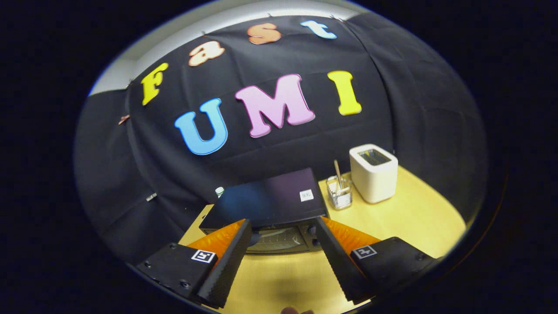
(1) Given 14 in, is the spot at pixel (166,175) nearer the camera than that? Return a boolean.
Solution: false
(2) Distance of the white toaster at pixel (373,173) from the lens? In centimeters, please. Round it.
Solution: 35 cm
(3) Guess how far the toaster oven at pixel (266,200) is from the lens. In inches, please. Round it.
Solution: 13 in
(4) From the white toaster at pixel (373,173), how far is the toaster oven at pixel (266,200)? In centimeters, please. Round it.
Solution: 30 cm
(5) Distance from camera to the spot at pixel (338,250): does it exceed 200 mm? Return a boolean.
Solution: false
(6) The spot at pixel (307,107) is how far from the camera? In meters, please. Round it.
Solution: 0.74 m
